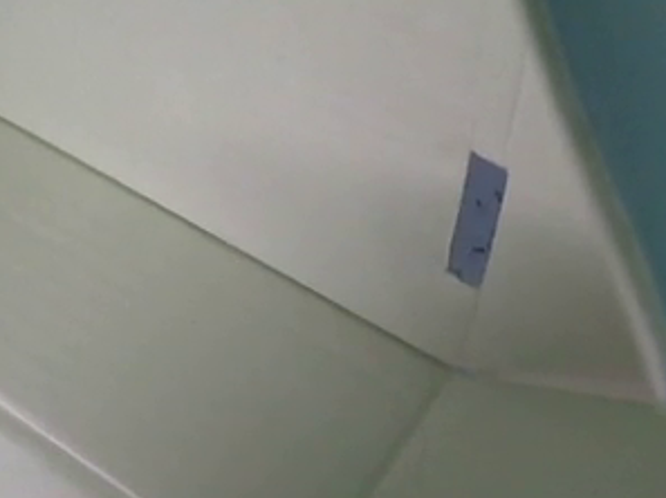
proximity winner the spot at x=86, y=364 vs the spot at x=519, y=317 - the spot at x=519, y=317
measured depth of the spot at x=241, y=187 - 11.6 centimeters
the spot at x=209, y=155 distance from viewpoint - 11.6 centimeters
range to the spot at x=151, y=463 - 11.4 centimeters
the spot at x=57, y=317 observed depth - 12.6 centimeters
depth at the spot at x=373, y=303 - 11.4 centimeters
